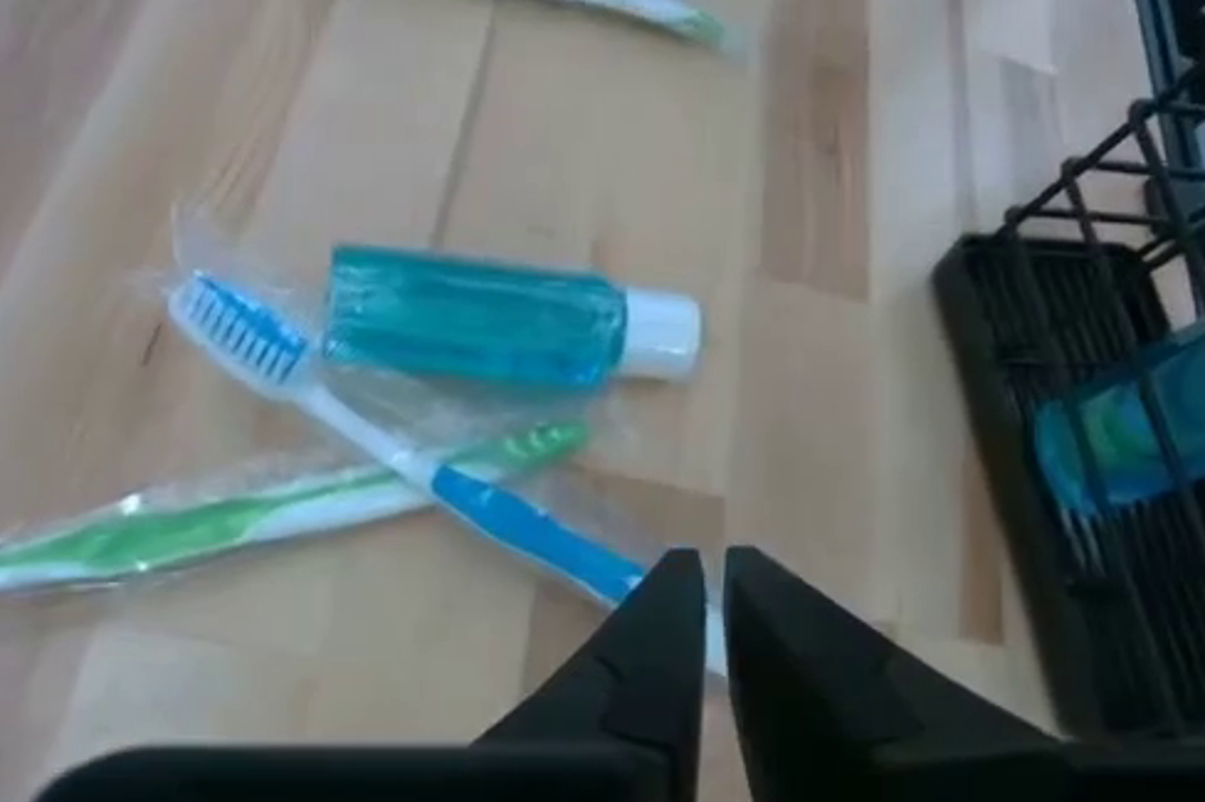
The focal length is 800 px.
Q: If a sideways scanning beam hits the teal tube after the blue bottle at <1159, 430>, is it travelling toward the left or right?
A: left
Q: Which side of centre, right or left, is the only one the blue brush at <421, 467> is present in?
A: left
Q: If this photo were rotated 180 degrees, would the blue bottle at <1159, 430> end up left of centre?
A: yes
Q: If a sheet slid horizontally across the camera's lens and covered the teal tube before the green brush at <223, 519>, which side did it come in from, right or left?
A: right
